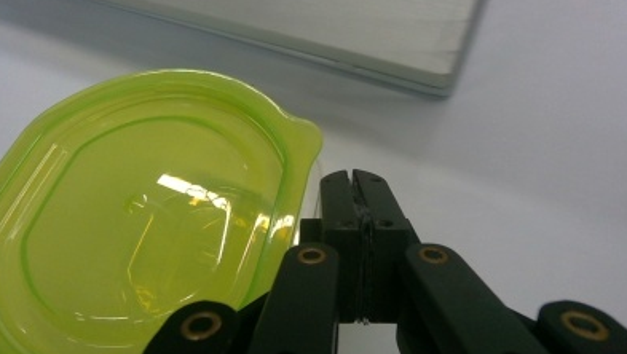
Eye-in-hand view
need distance the lime-green lid at (142, 220) to the point at (473, 155)
Report lengths in mm. Tell me briefly.

I get 165 millimeters.

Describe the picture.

A closed black gripper is beside a translucent lime-green plastic lid on a white surface, with part of a pale, flat-sided object at the top.

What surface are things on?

A plain white surface

Estimate the camera's range to the point at (576, 225). Report lengths in mm. Tell me briefly.

That's 148 millimeters.

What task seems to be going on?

Possibly handling a plastic lid

